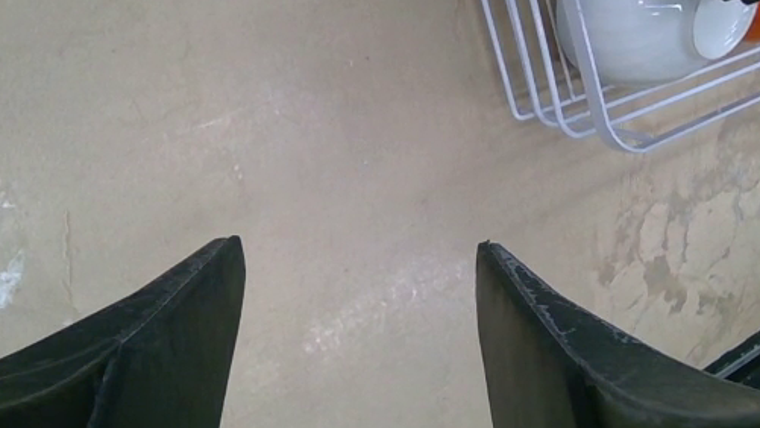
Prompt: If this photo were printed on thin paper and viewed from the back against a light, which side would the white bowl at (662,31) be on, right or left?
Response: Left.

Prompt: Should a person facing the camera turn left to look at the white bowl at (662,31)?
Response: Yes.

